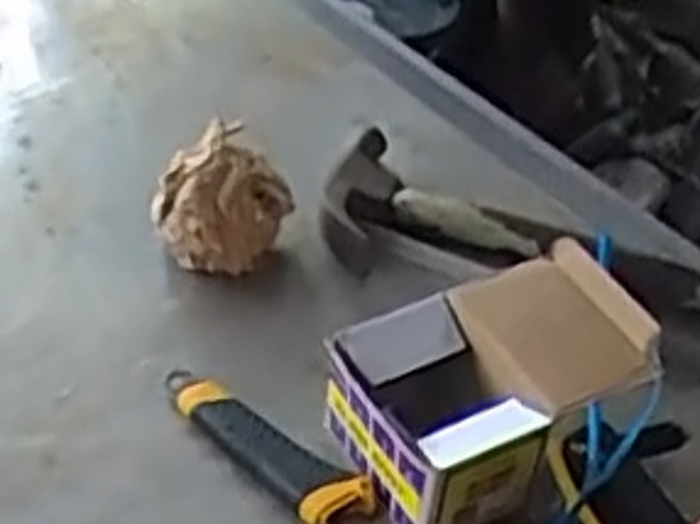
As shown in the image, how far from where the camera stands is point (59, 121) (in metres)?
1.062

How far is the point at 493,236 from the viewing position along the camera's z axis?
98.1 cm

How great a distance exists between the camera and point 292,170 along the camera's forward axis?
0.971 meters

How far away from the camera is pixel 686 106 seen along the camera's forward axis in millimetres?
2251

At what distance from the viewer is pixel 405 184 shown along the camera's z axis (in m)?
0.992

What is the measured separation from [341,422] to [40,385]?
19.2cm

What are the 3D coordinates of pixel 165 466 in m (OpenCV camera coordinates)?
(-0.111, 0.122, 0.820)

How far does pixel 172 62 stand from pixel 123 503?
0.482 meters

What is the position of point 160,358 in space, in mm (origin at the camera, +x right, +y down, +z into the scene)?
(-122, 62, 882)

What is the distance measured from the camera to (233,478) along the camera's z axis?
0.815m

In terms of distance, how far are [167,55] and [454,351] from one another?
0.473 meters

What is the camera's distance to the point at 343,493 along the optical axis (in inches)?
31.32

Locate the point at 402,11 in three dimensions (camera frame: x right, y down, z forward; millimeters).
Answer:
(70, -344, 1968)

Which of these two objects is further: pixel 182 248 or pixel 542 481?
pixel 182 248

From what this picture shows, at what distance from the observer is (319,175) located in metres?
0.978

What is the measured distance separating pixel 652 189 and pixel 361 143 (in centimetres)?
119.1

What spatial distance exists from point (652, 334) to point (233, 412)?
9.79 inches

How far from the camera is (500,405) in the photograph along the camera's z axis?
777mm

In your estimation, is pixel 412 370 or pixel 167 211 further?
pixel 167 211

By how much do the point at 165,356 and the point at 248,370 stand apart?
0.056 metres
